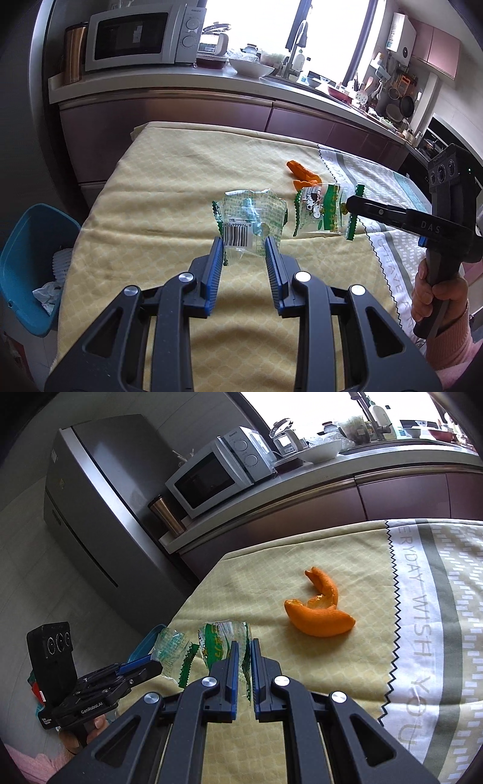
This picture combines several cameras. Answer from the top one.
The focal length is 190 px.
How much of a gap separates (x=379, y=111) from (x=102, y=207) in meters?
2.204

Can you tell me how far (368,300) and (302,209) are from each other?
117 mm

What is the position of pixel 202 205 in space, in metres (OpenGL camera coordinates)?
(-0.047, -0.012, -0.212)

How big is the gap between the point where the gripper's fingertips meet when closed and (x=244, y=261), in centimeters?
5.4

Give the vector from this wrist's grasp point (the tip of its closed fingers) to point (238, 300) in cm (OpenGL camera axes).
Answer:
(-0.4, -5.6, -1.3)

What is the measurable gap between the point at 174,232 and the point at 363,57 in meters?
1.994

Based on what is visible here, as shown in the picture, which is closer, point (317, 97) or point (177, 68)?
point (177, 68)

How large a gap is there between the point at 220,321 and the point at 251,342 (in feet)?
0.107

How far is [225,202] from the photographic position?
134mm

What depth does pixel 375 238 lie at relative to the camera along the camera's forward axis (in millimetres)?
243

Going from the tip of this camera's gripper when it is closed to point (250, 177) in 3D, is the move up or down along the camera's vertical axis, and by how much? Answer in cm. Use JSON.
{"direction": "up", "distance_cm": 6.1}

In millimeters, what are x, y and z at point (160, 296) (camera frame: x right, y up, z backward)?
(-36, -44, -67)

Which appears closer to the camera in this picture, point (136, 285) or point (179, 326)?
point (179, 326)

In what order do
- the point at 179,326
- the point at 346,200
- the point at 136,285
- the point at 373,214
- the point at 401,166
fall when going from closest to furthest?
the point at 179,326, the point at 136,285, the point at 373,214, the point at 346,200, the point at 401,166

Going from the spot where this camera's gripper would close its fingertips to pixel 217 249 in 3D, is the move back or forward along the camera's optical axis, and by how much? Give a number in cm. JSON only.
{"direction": "back", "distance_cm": 2.2}

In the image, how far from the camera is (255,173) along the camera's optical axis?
284mm

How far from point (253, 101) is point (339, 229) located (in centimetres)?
51.5

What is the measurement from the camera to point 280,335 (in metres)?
0.125

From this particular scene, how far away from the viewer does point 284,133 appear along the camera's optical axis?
0.684 meters

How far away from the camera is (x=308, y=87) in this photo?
3.523ft

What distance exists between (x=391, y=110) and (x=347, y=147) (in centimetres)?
133.2

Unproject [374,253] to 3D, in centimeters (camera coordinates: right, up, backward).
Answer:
(20.0, -8.9, -22.0)

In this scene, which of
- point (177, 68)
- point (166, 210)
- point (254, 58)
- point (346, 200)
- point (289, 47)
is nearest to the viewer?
point (346, 200)

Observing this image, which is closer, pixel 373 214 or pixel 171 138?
pixel 373 214

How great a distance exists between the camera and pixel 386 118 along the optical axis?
1.425 metres

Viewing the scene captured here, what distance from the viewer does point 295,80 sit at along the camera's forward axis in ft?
3.334

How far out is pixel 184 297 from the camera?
0.227 feet
